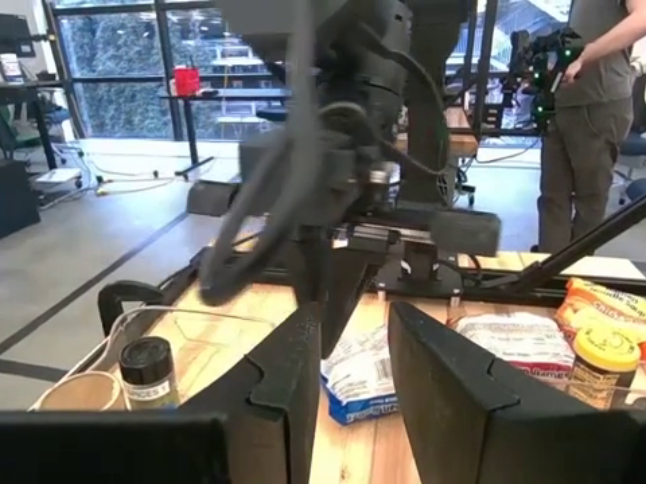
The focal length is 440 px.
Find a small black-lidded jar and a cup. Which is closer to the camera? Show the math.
Small black-lidded jar: at (146, 355), depth ≈ 37.6 cm
Cup: at (89, 391), depth ≈ 32.9 cm
Depths: 32.9 < 37.6
Closer to the camera: cup
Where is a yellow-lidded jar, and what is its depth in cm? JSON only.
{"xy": [606, 348], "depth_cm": 37.2}
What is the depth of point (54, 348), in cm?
196.2
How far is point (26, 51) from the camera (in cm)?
369.7
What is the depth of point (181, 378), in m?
0.51
